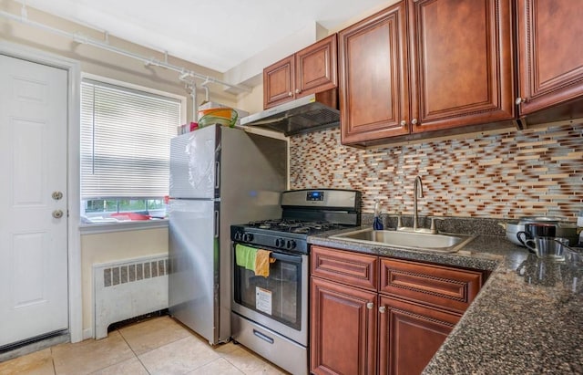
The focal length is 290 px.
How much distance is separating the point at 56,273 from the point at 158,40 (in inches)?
82.3

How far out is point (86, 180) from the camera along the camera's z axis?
2.42 meters

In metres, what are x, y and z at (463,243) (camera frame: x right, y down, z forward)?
(0.85, 0.28, 1.44)

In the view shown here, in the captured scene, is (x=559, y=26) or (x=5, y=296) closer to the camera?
(x=559, y=26)

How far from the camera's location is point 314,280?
1700 mm

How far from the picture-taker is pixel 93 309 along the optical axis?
7.48 feet

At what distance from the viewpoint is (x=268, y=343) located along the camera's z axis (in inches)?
76.7

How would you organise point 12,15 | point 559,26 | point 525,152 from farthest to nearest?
point 12,15, point 525,152, point 559,26

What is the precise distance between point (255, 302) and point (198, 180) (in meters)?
1.02

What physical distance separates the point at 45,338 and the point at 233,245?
156cm

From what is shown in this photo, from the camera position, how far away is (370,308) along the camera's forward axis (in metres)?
1.46

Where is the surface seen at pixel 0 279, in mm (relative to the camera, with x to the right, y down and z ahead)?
(-2016, 637, 2002)

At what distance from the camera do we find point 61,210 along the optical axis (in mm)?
2234

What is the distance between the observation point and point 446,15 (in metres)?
1.51

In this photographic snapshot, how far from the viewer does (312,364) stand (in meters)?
1.69

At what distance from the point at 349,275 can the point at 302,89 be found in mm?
1360

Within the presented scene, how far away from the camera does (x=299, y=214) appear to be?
8.27ft

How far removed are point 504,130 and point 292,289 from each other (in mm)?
1538

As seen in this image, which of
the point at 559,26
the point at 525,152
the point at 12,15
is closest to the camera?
the point at 559,26

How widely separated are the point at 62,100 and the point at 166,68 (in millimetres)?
918

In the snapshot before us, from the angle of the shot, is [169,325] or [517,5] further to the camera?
[169,325]

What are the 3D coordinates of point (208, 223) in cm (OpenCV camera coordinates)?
(-63, 27, 218)

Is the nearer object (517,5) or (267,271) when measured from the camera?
(517,5)
